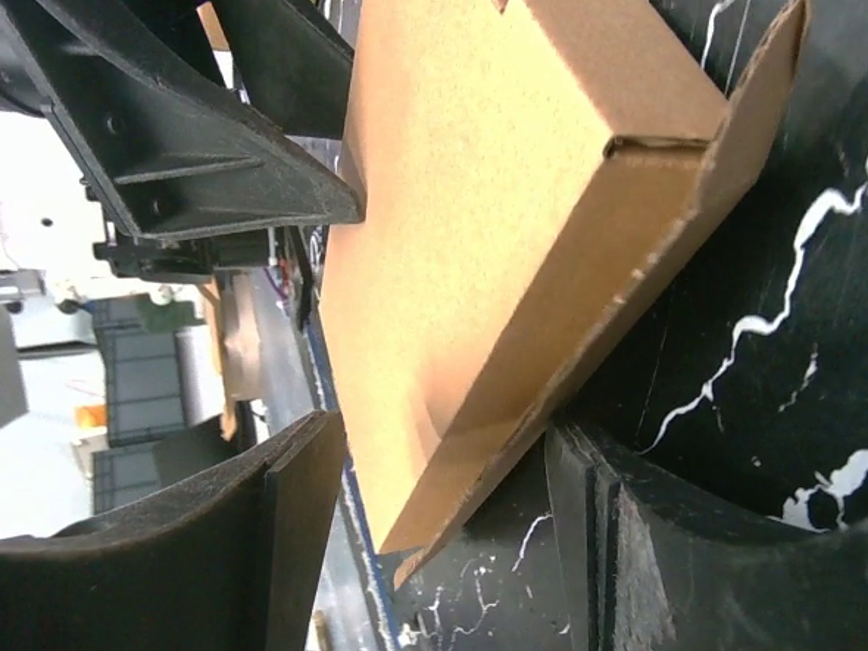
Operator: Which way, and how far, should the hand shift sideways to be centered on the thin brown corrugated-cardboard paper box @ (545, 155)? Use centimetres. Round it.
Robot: 2 cm right, roughly.
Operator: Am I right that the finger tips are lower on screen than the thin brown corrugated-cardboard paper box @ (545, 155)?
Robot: Yes.
